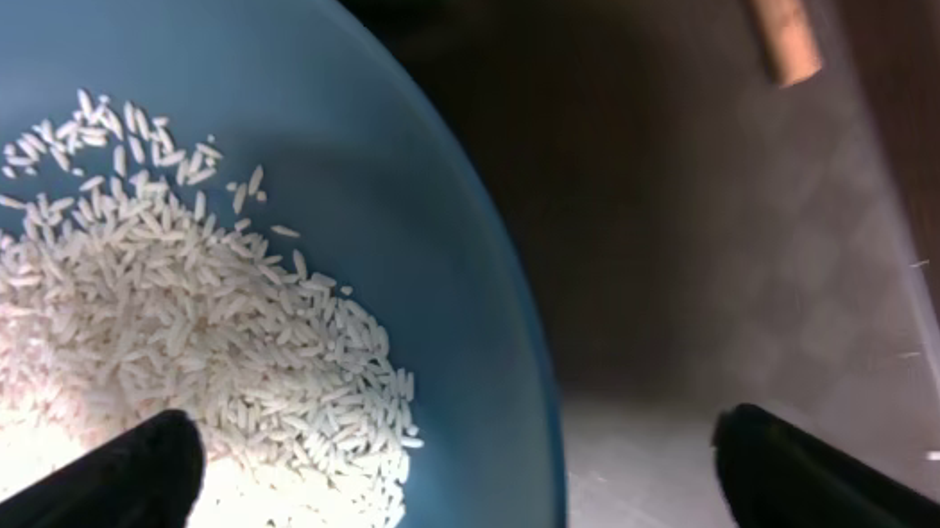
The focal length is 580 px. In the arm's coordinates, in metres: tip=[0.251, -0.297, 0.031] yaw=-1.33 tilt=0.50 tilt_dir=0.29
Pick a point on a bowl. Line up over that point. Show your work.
Bowl: at (136, 4)
Spot straight below the gripper: (450, 416)
Offset right in the picture ≈ -0.060 m
Offset up in the picture ≈ 0.078 m
Picture right, in the arm's axes = (cos(yaw), sin(yaw)) = (cos(-1.33), sin(-1.33)) = (0.238, -0.971)
Picture up, in the arm's axes = (-sin(yaw), cos(yaw)) = (0.971, 0.238)
Move = offset right × picture right + offset up × picture up = -0.060 × (0.238, -0.971) + 0.078 × (0.971, 0.238) = (0.061, 0.077) m
Target = tip + move = (0.251, -0.297) + (0.061, 0.077) = (0.312, -0.220) m
Length of the move = √(0.061² + 0.077²) = 0.098 m
Lined up to begin with (within 0.02 m)? 0.098 ≥ 0.02, so no
